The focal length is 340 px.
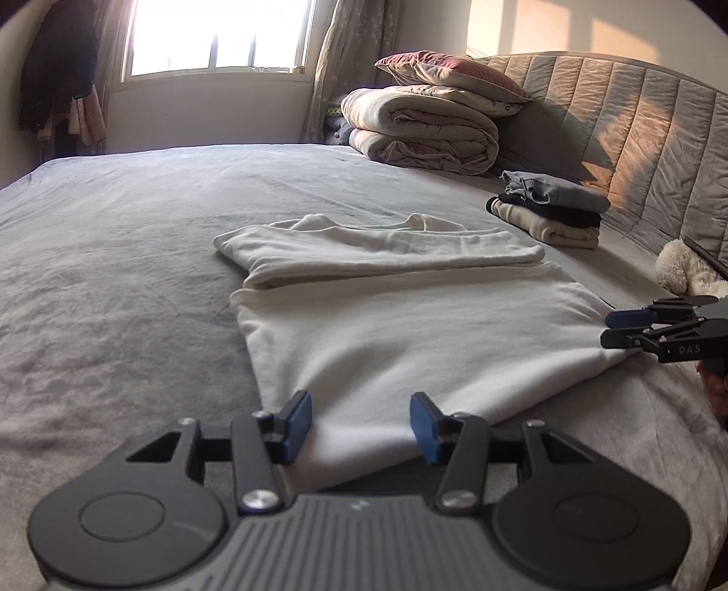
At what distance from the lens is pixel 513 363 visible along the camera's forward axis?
213 millimetres

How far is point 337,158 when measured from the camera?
1.036 metres

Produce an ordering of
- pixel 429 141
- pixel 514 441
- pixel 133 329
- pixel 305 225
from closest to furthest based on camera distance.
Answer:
pixel 514 441, pixel 133 329, pixel 305 225, pixel 429 141

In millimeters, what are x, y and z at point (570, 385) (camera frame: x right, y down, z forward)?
(147, 45, 202)

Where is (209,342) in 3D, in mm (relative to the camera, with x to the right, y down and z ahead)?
(-92, 13, 196)

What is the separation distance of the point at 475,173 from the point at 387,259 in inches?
40.67

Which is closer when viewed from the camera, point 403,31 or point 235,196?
point 235,196

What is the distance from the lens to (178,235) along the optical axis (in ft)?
1.109

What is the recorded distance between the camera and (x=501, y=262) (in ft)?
1.119

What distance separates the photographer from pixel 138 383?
0.157 m

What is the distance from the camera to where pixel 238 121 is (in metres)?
2.008

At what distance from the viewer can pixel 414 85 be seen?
1.178 m

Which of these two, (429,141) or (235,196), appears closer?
(235,196)

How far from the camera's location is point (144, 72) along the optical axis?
1.585 m

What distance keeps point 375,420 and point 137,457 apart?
0.107 meters

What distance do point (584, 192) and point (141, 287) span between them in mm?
682

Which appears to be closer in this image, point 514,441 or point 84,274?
point 514,441

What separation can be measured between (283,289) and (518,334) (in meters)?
0.182

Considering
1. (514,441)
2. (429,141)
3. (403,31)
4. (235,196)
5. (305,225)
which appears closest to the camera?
(514,441)

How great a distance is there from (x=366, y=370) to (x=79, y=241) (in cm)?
38.0

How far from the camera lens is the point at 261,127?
2.092 meters

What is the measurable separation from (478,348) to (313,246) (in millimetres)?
174

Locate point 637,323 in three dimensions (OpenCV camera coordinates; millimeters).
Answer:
(256, 2, 235)
